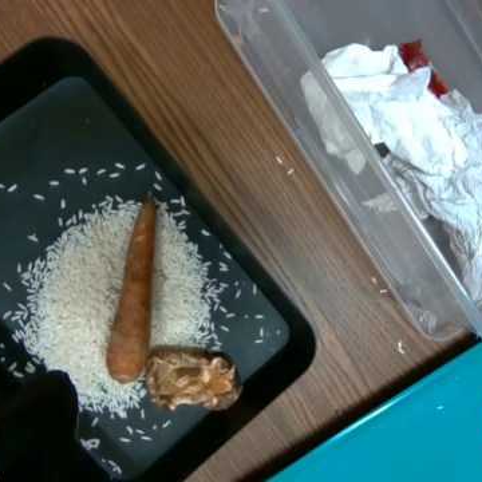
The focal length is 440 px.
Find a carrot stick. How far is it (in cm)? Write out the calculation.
Pixel: (130, 328)
Endpoints: (122, 382), (155, 203)
Size in pixels = sqrt((155 - 122)**2 + (382 - 203)**2) = 182 px
Real size ~ 12.2 cm
Distance from the camera = focal length * real size / size in pixels = 440 * 12.2 / 182 = 29.5 cm
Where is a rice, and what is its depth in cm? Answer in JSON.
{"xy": [74, 281], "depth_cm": 29.9}
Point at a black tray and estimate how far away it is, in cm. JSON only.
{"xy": [40, 119], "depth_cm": 29.5}
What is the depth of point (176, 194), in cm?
31.3
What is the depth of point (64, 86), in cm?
29.7
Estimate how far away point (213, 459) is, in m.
0.325
